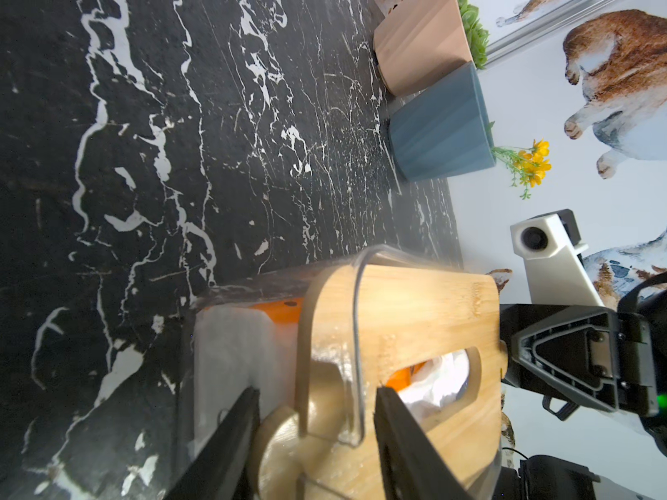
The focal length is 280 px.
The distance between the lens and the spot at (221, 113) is 18.0 centimeters.
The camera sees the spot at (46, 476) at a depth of 9.5 centimeters.
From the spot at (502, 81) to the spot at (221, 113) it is 76.3 centimeters.
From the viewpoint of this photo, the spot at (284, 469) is 7.4 centimeters away.
